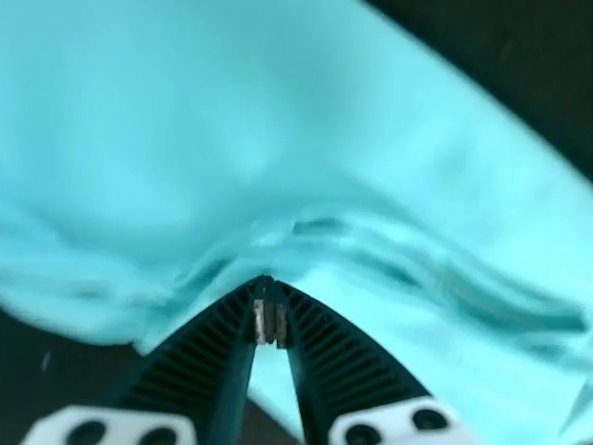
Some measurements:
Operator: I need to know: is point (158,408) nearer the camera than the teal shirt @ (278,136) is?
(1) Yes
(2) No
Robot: (1) Yes
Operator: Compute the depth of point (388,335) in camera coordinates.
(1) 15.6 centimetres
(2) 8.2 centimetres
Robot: (1) 15.6 centimetres
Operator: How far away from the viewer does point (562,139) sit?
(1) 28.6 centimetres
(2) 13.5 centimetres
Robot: (2) 13.5 centimetres
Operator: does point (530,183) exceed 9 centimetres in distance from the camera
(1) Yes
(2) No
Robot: (1) Yes
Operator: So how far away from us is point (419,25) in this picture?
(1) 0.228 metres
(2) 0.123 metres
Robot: (2) 0.123 metres
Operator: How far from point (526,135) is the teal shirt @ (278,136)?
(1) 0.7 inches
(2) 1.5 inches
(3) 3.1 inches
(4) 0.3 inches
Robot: (3) 3.1 inches
